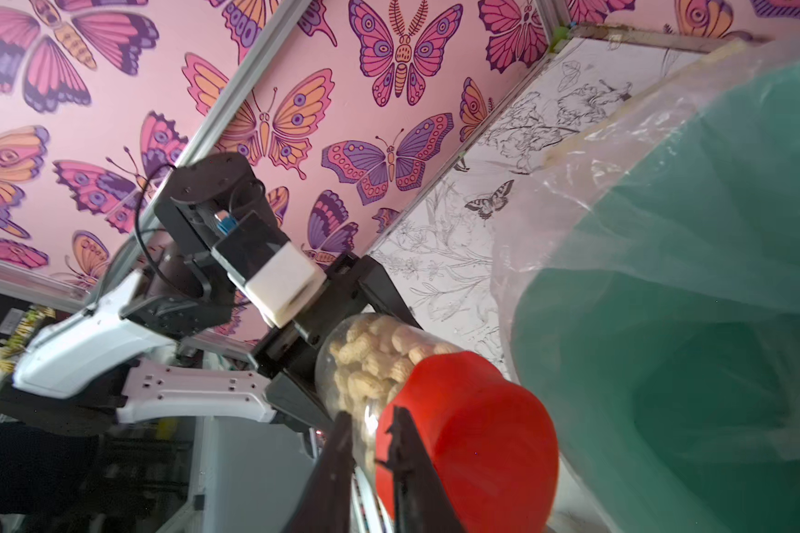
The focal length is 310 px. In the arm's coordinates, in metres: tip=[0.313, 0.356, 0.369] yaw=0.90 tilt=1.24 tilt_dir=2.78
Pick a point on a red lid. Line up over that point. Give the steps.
Red lid: pixel (484, 424)
Going straight down, the gripper lands at: (606, 485)
Offset right in the image ≈ 0.029 m (as if seen from straight overhead; perspective puts the point's pixel left of the landing spot)
Offset up in the image ≈ 0.001 m
Image right, in the arm's axes = (cos(yaw), sin(yaw)) = (cos(0.90), sin(0.90)) = (0.622, 0.783)
Image up, in the arm's axes = (-sin(yaw), cos(yaw)) = (-0.783, 0.622)
Move = offset right × image right + offset up × image up = 0.029 × (0.622, 0.783) + 0.001 × (-0.783, 0.622) = (0.017, 0.023) m
Target = tip + move = (0.313, 0.356) + (0.017, 0.023) = (0.330, 0.379) m
Length of the move = √(0.017² + 0.023²) = 0.029 m
Lined up to begin with (within 0.02 m)? 0.029 ≥ 0.02, so no
